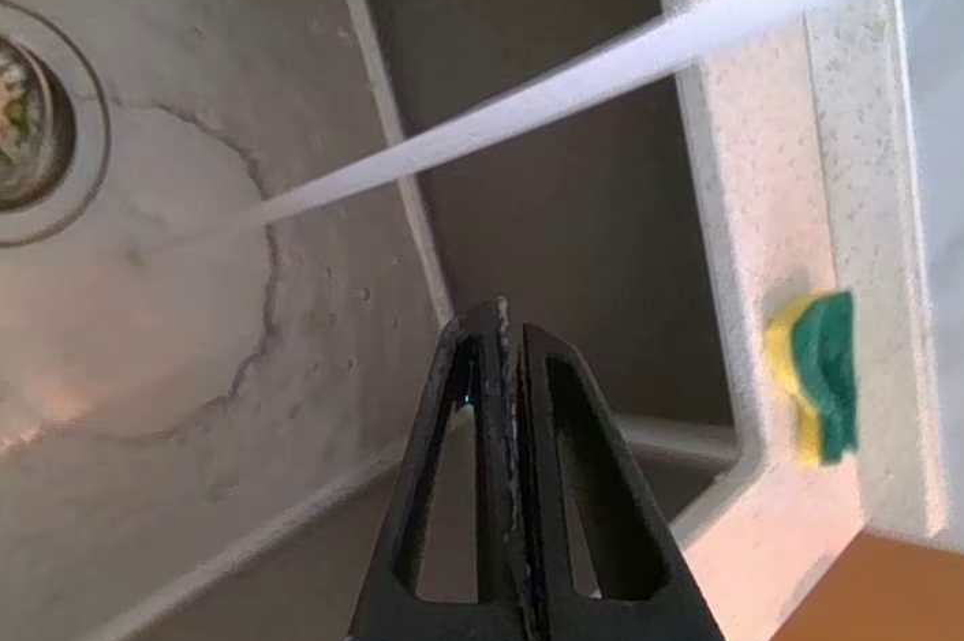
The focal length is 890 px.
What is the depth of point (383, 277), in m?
0.565
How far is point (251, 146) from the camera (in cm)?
49.2
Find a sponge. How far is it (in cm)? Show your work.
Position in the image: (821, 375)
Edge pixels: (807, 294), (815, 465)
Size in pixels = sqrt((815 - 807)**2 + (465 - 294)**2) = 171 px
True size ~ 9.9 cm
Distance = focal length * true size / size in pixels = 890 * 9.9 / 171 = 51.5 cm
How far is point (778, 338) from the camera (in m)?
0.468
